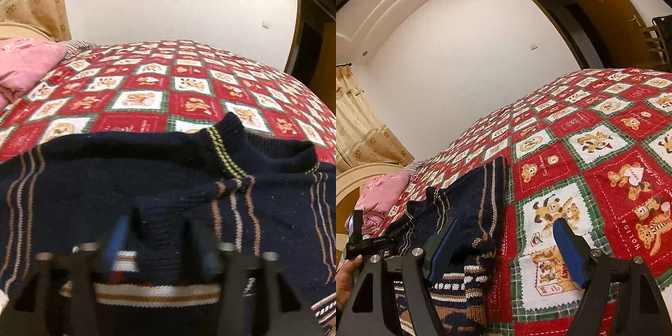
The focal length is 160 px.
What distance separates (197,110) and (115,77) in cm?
22.8

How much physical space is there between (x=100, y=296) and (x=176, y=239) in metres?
0.075

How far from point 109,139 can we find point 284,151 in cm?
19.8

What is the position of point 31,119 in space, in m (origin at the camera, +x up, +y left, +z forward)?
(0.102, 0.263, 0.214)

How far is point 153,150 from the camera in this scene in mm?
142

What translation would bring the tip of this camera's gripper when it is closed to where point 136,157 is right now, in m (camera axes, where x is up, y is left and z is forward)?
(0.051, 0.020, 0.017)

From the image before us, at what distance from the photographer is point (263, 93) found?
0.338 meters

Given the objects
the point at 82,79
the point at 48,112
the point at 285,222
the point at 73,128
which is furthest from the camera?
the point at 82,79

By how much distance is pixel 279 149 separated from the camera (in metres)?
0.158

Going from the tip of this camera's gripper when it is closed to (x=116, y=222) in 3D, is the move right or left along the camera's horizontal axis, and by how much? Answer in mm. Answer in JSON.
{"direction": "left", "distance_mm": 31}

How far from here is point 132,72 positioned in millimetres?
339

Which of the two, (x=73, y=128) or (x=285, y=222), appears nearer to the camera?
(x=285, y=222)

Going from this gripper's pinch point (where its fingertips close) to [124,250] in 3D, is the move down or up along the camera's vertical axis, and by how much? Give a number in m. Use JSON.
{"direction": "down", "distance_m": 0.022}

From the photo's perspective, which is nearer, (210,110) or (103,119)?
(103,119)

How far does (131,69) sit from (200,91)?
0.206m

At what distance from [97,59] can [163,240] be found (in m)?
0.635

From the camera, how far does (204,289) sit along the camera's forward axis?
92 millimetres

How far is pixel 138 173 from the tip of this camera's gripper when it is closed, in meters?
0.041

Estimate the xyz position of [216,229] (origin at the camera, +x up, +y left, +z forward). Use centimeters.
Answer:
(-5.0, -4.1, 12.0)

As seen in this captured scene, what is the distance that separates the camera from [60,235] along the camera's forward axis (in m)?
0.100

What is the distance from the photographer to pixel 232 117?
0.473 ft

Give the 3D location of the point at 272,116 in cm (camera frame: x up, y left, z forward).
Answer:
(10.9, -21.7, 26.4)

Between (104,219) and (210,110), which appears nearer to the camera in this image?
(104,219)

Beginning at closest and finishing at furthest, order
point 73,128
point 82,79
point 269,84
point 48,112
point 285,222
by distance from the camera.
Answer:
point 285,222, point 73,128, point 48,112, point 82,79, point 269,84

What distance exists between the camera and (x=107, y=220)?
115 mm

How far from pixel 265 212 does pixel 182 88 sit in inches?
10.34

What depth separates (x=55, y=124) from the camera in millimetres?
193
